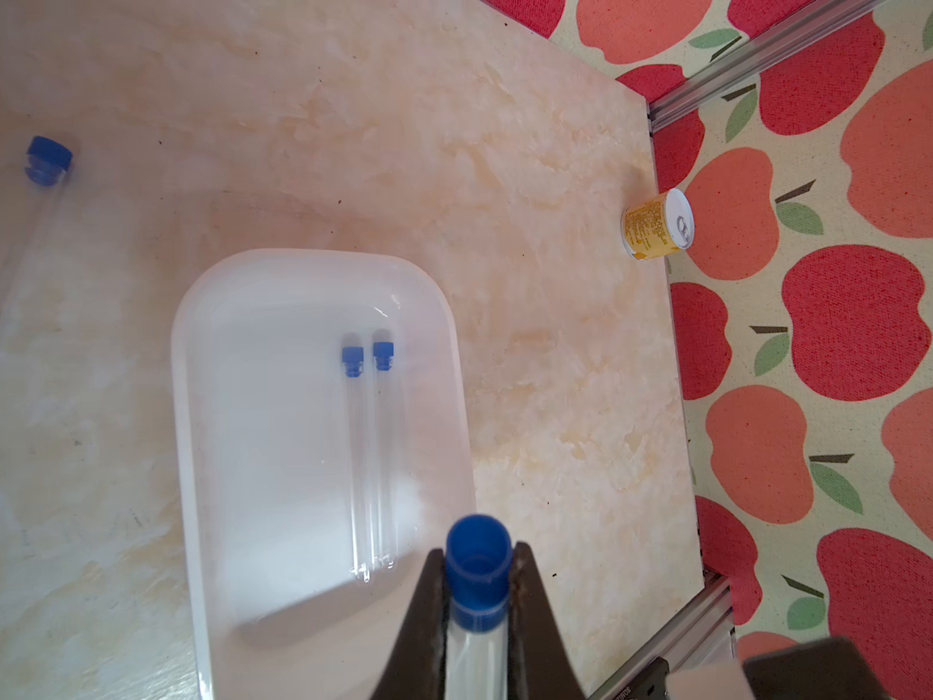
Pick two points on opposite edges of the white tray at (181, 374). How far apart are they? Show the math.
Actual size ≈ 16.6 cm
Opposite edges: (180, 485), (472, 461)
Apparent size = √((472 - 180)² + (485 - 461)²) = 293 px
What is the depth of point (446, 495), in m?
0.29
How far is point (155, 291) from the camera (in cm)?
23.4
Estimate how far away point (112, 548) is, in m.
0.21
